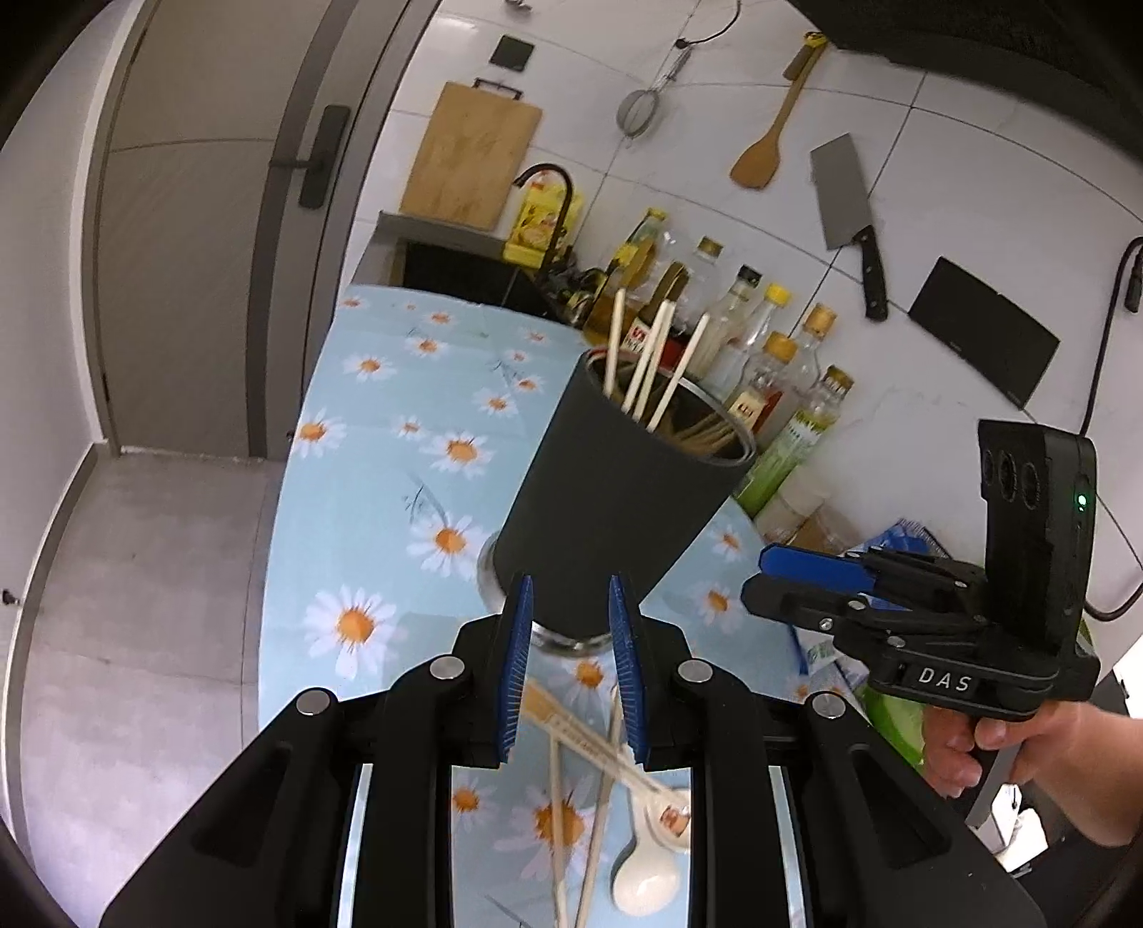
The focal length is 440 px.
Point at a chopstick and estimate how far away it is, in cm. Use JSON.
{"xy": [597, 839], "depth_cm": 17.9}
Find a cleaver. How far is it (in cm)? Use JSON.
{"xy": [843, 198], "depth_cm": 41.1}
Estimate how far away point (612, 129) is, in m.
0.90
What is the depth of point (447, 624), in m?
0.25
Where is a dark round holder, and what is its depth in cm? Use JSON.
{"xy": [609, 497], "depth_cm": 20.5}
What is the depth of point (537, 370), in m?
0.58
